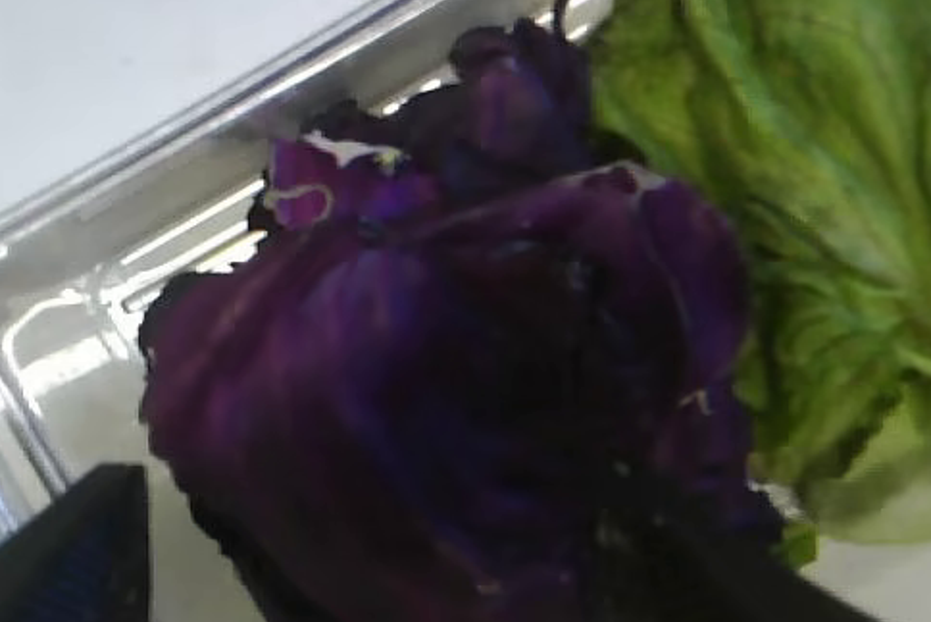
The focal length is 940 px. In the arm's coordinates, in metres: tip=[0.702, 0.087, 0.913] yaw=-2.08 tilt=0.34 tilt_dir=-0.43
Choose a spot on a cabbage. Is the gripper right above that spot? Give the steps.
Cabbage: at (783, 54)
Where the gripper would land: (369, 481)
Gap right in the picture ~ 0.072 m
Gap up in the picture ~ 0.070 m
Picture right, in the arm's axes = (cos(yaw), sin(yaw)) = (cos(-2.08), sin(-2.08)) = (-0.487, -0.873)
Picture up, in the arm's axes = (-sin(yaw), cos(yaw)) = (0.873, -0.487)
Move = gap right * picture right + gap up * picture up = 0.072 * (-0.487, -0.873) + 0.070 * (0.873, -0.487) = (0.026, -0.097) m
Target = tip + move = (0.702, 0.087) + (0.026, -0.097) = (0.728, -0.010) m
Length of the move = sqrt(0.026**2 + (-0.097)**2) = 0.100 m
Lined up (within 0.02 m)? 0.100 >= 0.02, so no
